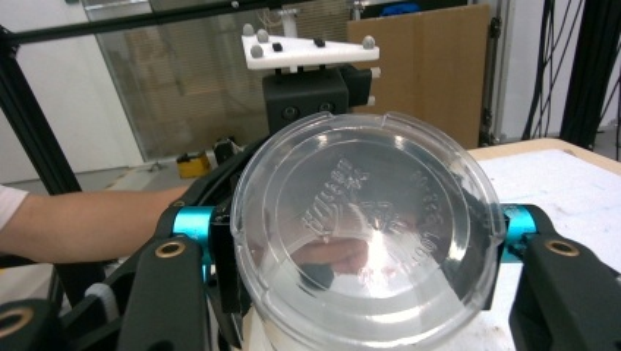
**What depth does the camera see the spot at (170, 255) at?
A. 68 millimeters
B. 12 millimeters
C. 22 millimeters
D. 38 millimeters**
A.

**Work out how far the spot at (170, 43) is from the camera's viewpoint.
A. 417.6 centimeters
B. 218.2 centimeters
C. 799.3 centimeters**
B.

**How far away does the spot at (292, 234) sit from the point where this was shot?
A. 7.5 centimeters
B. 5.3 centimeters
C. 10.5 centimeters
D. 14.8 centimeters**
A.

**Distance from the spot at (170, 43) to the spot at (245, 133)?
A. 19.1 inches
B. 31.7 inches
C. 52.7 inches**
B.

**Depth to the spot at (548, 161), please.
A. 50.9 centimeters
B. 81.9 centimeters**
A.

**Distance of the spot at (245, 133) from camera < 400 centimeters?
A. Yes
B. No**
A.

